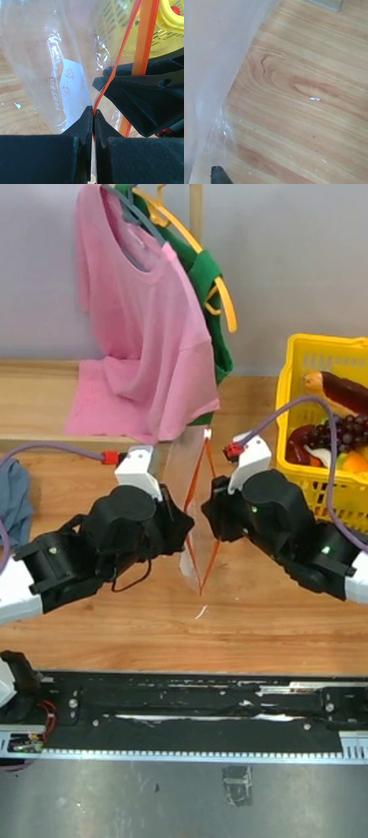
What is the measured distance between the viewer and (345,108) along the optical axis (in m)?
0.370

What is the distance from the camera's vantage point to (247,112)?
0.367 meters

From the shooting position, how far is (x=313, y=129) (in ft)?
1.184

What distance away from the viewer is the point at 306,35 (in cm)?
40.2

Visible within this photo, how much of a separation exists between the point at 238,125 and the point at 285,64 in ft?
0.280

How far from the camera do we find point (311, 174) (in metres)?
0.343

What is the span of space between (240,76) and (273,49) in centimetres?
4.8

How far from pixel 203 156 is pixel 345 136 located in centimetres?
14.4

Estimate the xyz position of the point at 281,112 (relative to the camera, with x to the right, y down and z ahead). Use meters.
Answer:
(0.005, 0.022, 0.368)

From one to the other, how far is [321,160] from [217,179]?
23.9cm

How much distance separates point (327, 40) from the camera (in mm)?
399

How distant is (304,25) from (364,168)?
16.9cm

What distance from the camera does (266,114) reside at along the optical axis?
1.203ft

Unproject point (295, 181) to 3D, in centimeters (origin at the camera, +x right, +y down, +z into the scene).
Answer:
(1.9, 8.9, 34.0)

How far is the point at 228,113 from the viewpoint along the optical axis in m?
0.366

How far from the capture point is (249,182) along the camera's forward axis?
1.112 feet

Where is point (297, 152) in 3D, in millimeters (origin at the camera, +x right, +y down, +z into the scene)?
(20, 61, 352)
